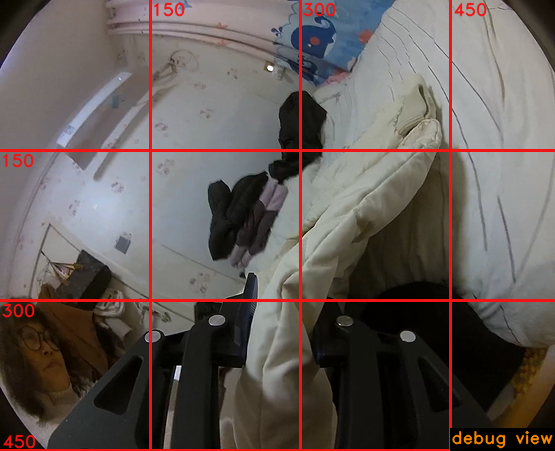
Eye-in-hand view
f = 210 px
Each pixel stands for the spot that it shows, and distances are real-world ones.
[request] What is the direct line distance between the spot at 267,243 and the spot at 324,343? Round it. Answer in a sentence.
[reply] The distance of the spot at 267,243 from the spot at 324,343 is about 79 centimeters.
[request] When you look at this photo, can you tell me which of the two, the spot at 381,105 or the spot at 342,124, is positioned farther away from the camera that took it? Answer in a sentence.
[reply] In terms of distance to the camera, between the spot at 381,105 and the spot at 342,124 the larger belongs to the spot at 342,124.
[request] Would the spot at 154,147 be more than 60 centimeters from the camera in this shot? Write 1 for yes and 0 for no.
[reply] 1
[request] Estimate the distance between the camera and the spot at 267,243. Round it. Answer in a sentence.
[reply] The estimated depth of the spot at 267,243 from the camera is 86 centimeters.
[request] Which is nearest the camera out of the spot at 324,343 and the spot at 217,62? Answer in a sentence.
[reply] Comparing how far the spot at 324,343 and the spot at 217,62 are from the camera, the nearer is the spot at 324,343.
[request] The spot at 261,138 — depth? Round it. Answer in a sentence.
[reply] In this image, the depth of the spot at 261,138 is roughly 148 centimeters.
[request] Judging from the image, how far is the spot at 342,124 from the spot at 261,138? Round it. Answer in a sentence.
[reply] The distance from the spot at 342,124 to the spot at 261,138 is 75 centimeters.
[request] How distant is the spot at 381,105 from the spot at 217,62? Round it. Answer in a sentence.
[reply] Between the spot at 217,62 and the spot at 381,105, the distance is 153 centimeters.
